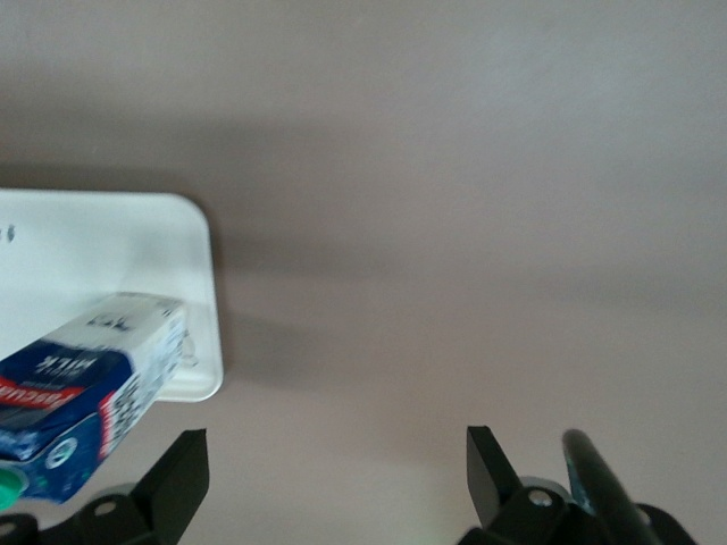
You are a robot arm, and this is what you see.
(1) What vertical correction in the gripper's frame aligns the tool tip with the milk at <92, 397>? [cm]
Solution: down by 3.5 cm
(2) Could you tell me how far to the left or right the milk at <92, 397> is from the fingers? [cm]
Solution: left by 16.7 cm
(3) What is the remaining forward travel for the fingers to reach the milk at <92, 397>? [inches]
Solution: roughly 4.7 in
